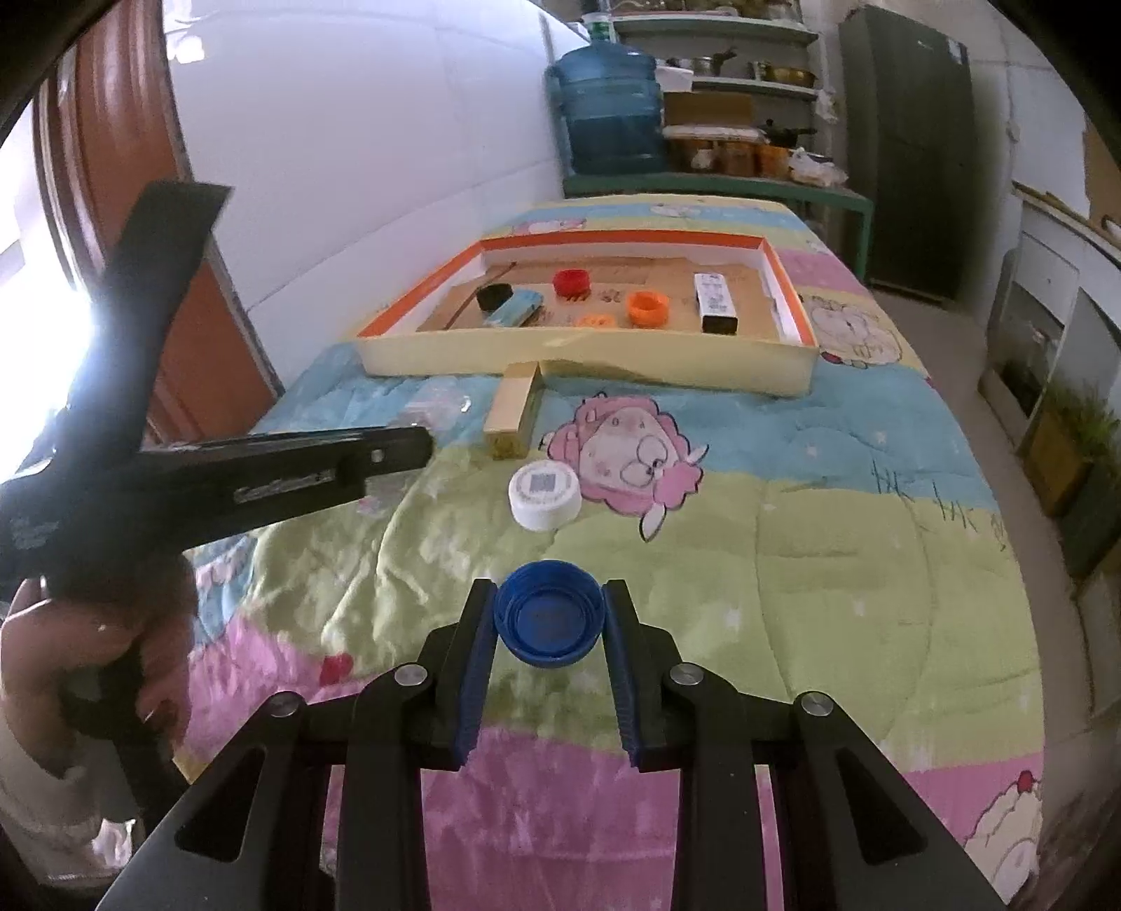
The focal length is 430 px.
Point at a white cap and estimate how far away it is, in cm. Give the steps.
Pixel: (545, 495)
Edges: (509, 502), (579, 489)
Span in pixels = sqrt((579 - 509)^2 + (502 - 489)^2) = 71 px
Physical span ≈ 2.9 cm
Distance = focal length * physical span / span in pixels = 430 * 2.9 / 71 = 17.6 cm
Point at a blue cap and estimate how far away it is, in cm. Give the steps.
Pixel: (551, 621)
Edges: (549, 560), (549, 668)
Span in pixels = 668 - 560 = 108 px
Physical span ≈ 2.9 cm
Distance = focal length * physical span / span in pixels = 430 * 2.9 / 108 = 11.5 cm
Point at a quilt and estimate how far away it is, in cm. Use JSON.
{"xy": [806, 561], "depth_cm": 14.4}
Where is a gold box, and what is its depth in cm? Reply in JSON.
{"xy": [516, 411], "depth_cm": 20.8}
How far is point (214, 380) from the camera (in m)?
0.259
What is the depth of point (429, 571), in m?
0.169
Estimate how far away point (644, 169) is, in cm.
86.9
